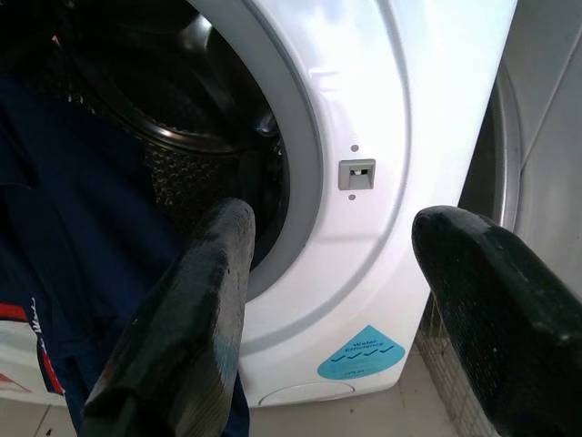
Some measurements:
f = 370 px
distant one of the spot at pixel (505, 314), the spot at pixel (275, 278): spot at pixel (275, 278)
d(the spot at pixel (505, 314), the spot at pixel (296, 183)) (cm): 22.6
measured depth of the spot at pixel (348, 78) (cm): 23.1
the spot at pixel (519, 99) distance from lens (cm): 34.3
